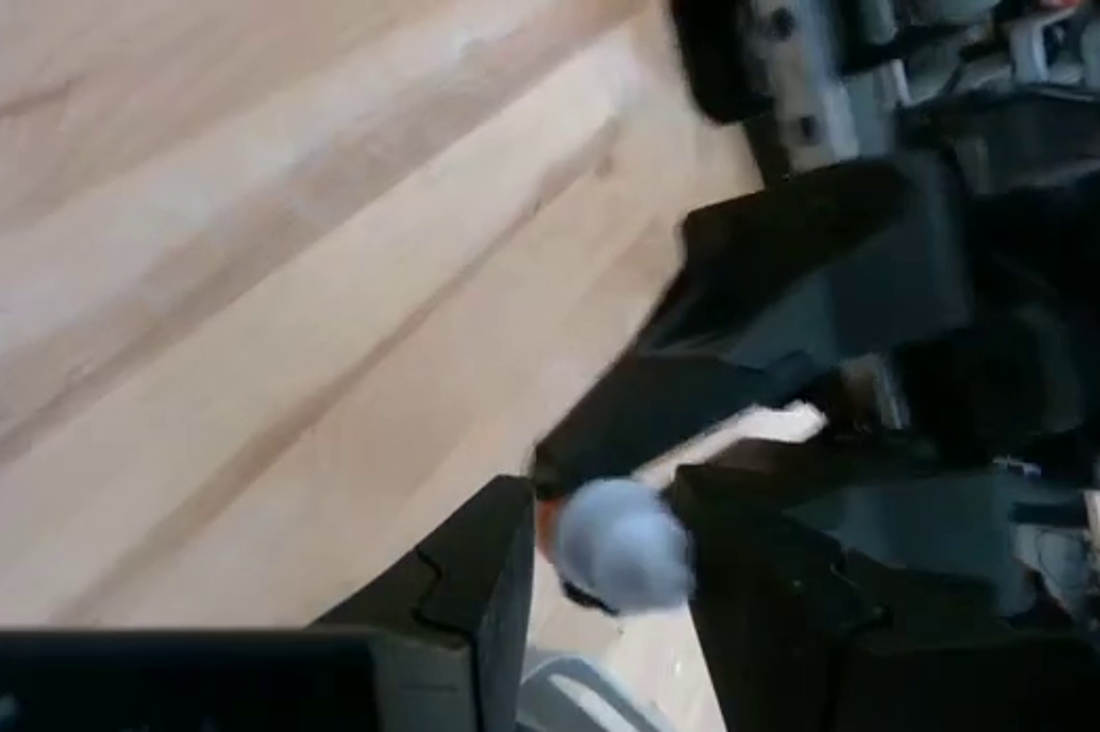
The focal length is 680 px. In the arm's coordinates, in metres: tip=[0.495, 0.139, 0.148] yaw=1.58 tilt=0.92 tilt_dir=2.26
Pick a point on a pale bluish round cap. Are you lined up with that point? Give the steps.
Pale bluish round cap: pixel (623, 543)
Where the gripper would land if lowered vertically: (605, 489)
Gap right in the picture: about -0.011 m, after correcting for the viewing angle (in raw pixels, the point is right of the landing spot)
Gap up in the picture: about -0.007 m
Picture right, in the arm's axes = (cos(yaw), sin(yaw)) = (cos(1.58), sin(1.58)) = (-0.009, 1.000)
Picture up, in the arm's axes = (-sin(yaw), cos(yaw)) = (-1.000, -0.009)
Move = gap right * picture right + gap up * picture up = -0.011 * (-0.009, 1.000) + (-0.007) * (-1.000, -0.009) = (0.007, -0.011) m
Goal = tip + move = (0.495, 0.139) + (0.007, -0.011) = (0.502, 0.128) m
Distance to move = sqrt(0.007^2 + (-0.011)^2) = 0.013 m
Lined up (within 0.02 m)? 0.013 < 0.02, so yes
